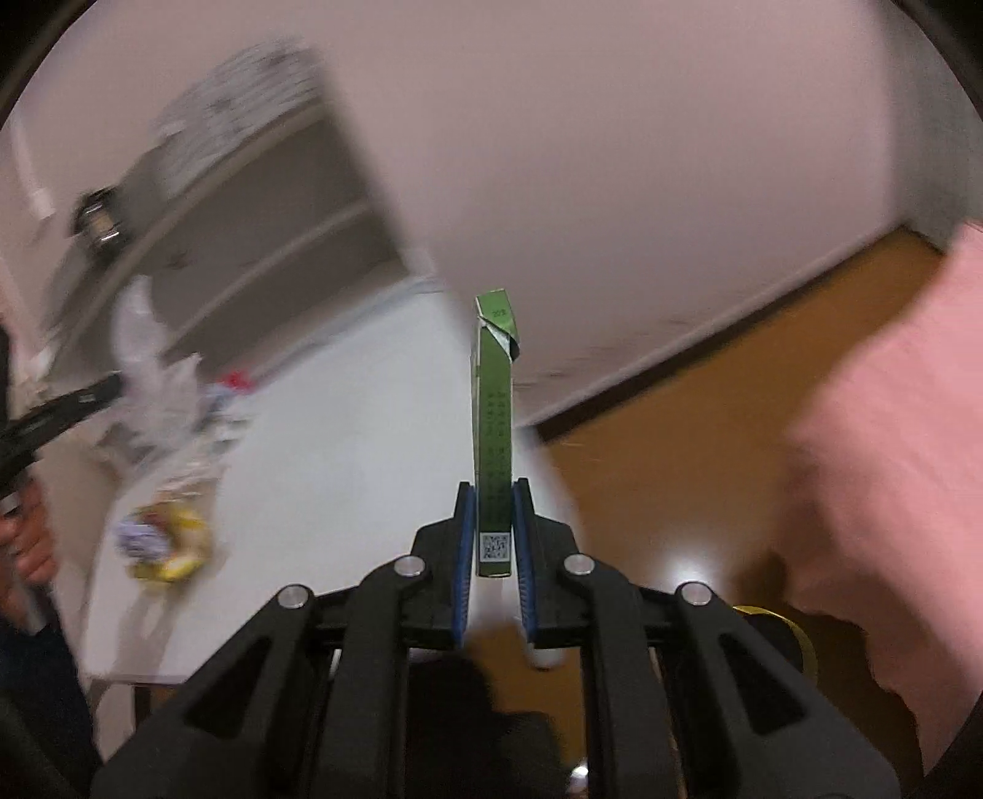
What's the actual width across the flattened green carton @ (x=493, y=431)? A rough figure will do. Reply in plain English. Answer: Approximately 12 mm.
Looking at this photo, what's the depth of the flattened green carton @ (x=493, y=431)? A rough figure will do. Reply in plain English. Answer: It's 113 mm away.
